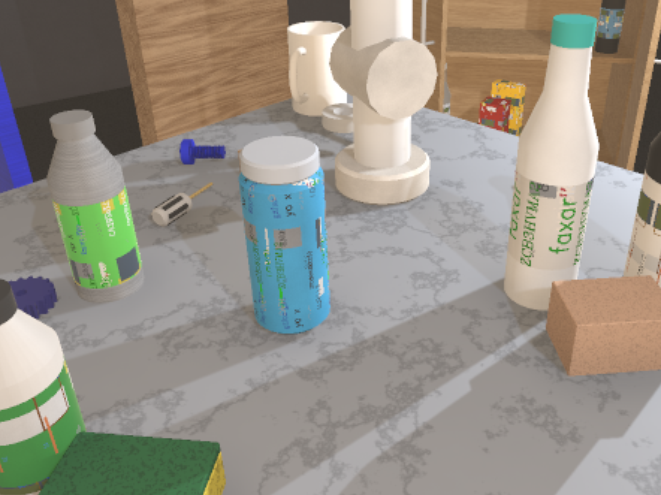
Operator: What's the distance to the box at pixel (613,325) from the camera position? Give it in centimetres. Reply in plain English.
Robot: The range from the camera to the box at pixel (613,325) is 45.6 cm.
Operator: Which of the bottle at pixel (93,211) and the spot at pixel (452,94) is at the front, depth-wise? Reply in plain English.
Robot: Of the bottle at pixel (93,211) and the spot at pixel (452,94), the shallower in depth is the bottle at pixel (93,211).
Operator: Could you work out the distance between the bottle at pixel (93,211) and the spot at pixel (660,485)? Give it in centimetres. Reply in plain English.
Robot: The real-world distance between the bottle at pixel (93,211) and the spot at pixel (660,485) is approximately 44.3 cm.
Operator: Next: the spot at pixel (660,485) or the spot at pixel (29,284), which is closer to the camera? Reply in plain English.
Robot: Between the spot at pixel (660,485) and the spot at pixel (29,284), the lens is nearest to the spot at pixel (660,485).
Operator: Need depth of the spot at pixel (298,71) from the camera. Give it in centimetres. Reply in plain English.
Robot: In camera coordinates, the spot at pixel (298,71) has a depth of 91.4 cm.
